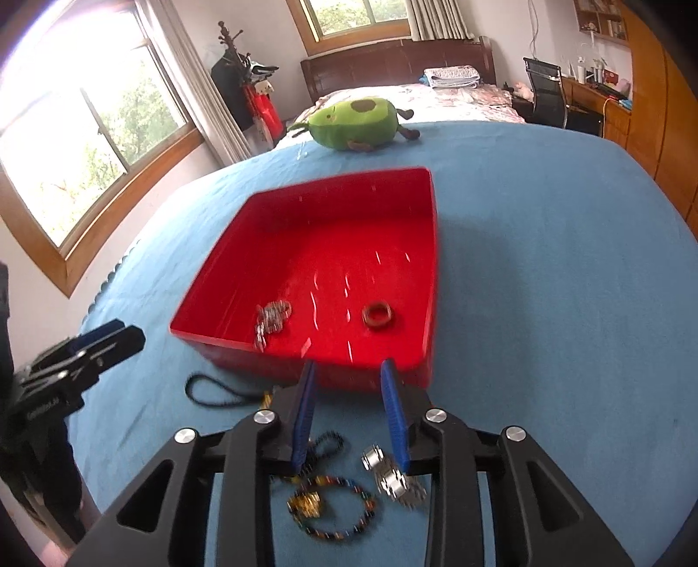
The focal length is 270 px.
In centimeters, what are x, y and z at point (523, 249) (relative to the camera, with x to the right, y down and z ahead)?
(19.3, -5.3, 24.6)

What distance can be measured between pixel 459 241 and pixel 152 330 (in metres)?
0.46

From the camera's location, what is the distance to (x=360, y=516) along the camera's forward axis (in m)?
0.15

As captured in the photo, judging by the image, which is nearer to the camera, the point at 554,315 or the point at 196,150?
the point at 554,315

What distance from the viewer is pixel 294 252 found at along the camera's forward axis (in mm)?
347

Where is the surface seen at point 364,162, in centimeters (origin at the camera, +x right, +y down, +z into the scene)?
(2.9, -24.8, 44.4)

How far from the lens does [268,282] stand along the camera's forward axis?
1.066 feet

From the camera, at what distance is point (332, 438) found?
0.649 feet

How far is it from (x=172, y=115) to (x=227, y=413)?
2274 millimetres

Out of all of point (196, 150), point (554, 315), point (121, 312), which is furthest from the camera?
point (196, 150)

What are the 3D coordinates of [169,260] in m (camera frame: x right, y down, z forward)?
(-0.372, -0.077, 0.463)

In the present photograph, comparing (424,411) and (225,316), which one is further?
(225,316)

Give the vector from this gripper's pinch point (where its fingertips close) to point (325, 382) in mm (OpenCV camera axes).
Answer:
(-20, 33, 84)

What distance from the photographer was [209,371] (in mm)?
270

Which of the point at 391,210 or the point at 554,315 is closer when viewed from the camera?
the point at 554,315

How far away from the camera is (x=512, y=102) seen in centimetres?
147.0

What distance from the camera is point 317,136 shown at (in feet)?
1.57

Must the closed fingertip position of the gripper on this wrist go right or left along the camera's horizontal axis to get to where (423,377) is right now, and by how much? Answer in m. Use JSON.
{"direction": "right", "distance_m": 0.050}

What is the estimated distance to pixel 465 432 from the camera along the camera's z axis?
66 millimetres

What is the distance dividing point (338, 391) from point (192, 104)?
213.4 cm

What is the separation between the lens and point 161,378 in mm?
282

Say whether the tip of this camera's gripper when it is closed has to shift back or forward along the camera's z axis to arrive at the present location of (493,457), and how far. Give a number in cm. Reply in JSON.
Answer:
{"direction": "back", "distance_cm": 7.0}

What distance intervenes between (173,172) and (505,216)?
6.297 ft

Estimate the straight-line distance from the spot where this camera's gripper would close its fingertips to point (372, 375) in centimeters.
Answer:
5.3

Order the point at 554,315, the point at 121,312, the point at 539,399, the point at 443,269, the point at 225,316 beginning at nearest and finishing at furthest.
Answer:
the point at 539,399, the point at 554,315, the point at 443,269, the point at 225,316, the point at 121,312

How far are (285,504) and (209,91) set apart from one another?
228.5 cm

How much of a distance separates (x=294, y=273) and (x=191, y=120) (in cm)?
209.9
